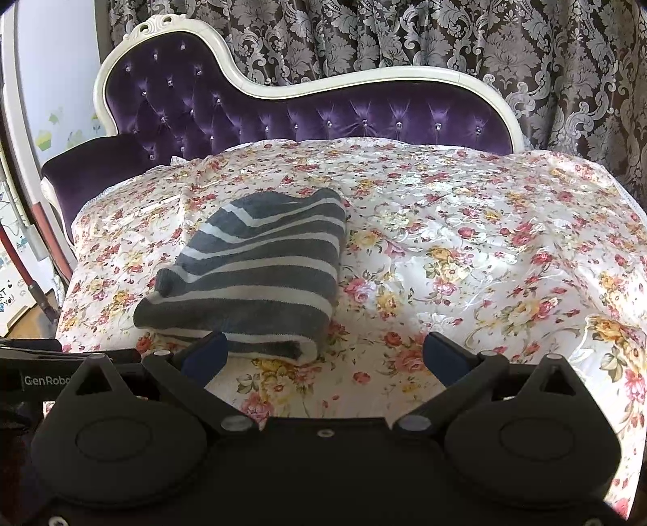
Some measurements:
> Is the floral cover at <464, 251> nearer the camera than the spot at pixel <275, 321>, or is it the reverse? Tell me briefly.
The spot at pixel <275, 321> is closer to the camera.
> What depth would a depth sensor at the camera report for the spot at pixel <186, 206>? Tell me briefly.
Maybe 446 millimeters.
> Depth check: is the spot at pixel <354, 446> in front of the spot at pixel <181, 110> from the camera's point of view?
yes
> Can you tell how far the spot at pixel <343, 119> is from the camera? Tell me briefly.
The depth is 693 millimeters.
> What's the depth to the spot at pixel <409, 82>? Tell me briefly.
Its depth is about 608 millimeters.
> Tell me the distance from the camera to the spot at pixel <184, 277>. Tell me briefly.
The depth is 253 millimeters.
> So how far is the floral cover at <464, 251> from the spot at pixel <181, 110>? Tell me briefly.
Roughly 883 millimeters.
